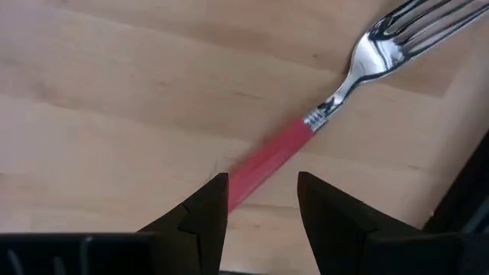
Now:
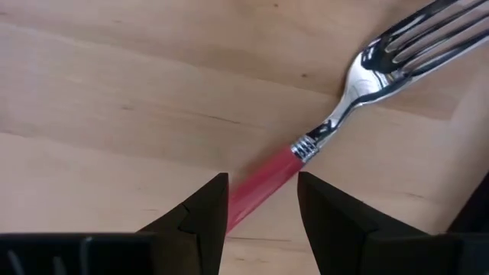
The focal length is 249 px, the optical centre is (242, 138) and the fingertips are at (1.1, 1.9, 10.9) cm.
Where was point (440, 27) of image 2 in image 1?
[434, 10]
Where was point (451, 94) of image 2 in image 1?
[444, 73]
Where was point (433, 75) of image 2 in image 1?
[427, 55]
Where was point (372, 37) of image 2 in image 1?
[376, 20]
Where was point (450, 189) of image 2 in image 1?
[444, 160]
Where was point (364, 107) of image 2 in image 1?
[366, 84]
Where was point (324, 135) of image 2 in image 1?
[333, 108]
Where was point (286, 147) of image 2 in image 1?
[298, 119]
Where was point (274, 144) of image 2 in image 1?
[287, 115]
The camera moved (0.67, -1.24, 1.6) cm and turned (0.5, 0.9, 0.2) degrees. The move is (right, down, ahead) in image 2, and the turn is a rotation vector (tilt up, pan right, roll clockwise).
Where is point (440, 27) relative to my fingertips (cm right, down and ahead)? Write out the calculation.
Same point in image 1: (434, 10)
Lens distortion: small
Without the rotation = (434, 10) rotated by (-0.5, -0.9, -0.2) degrees = (427, 14)
Shift in x = 427 - 440 = -13 px
Pixels from centre = 427 - 242 = 185 px
Depth = (focal length × move right - pixels from centre × move ahead) / shift = (249 × 0.67 - 185 × 1.6) / (-13) = (166.83 - 296) / (-13) = -129.17 / (-13) = 9.9 cm
Right of the camera = (x - centre x) × depth / focal length = (440 - 242) × 9.9 / 249 = 7.9 cm
Down from the camera = (y - centre y) × depth / focal length = (27 - 138) × 9.9 / 249 = -4.4 cm
Offset = (right, down, depth) - fingertips = (7.9, -4.4, 9.9) - (1.1, 1.9, 10.9) = (6.8, -6.3, -1.0) cm
Would closing now pinch that exact spot? no
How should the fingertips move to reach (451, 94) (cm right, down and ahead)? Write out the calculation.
Same point in image 1: (444, 73)
Lens distortion: small
Without the rotation = (444, 73) rotated by (-0.5, -0.9, -0.2) degrees = (437, 75)
Shift in y = 75 - 94 = -19 px
Pixels from centre = 75 - 138 = -63 px
Depth = (focal length × move down - pixels from centre × move ahead) / shift = (249 × (-1.24) - (-63) × 1.6) / (-19) = (-308.76 - (-100.8)) / (-19) = -207.96 / (-19) = 10.9 cm
Right of the camera ≈ 9.3 cm
Down from the camera ≈ -2.0 cm
Offset = (right, down, depth) - fingertips = (9.3, -2.0, 10.9) - (1.1, 1.9, 10.9) = (8.2, -3.9, 0.0) cm
Would closing now pinch that exact spot? no
